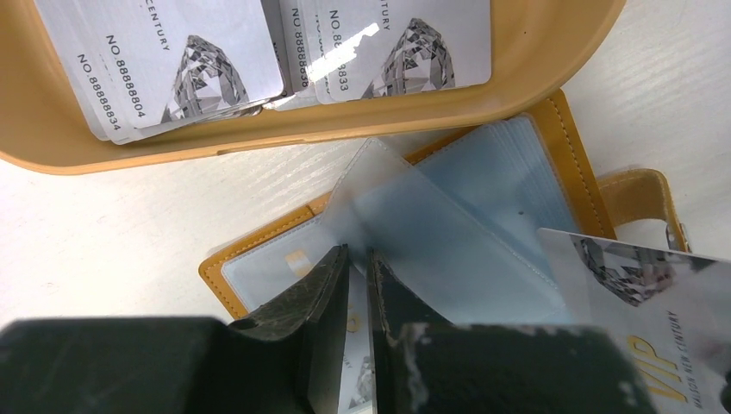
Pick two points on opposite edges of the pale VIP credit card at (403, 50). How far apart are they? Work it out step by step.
True span ~ 5.5 cm
Edge pixels: (324, 50), (490, 50)
Apparent span = 490 - 324 = 166 px
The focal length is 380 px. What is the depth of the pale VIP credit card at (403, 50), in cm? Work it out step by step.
Depth = focal length * true span / apparent span = 380 * 5.5 / 166 = 12.6 cm
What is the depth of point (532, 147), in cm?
13.1
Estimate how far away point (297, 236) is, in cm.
15.6
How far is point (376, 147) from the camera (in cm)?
14.0
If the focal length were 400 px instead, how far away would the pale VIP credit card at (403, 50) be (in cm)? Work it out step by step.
Depth = focal length * true span / apparent span = 400 * 5.5 / 166 = 13.3 cm
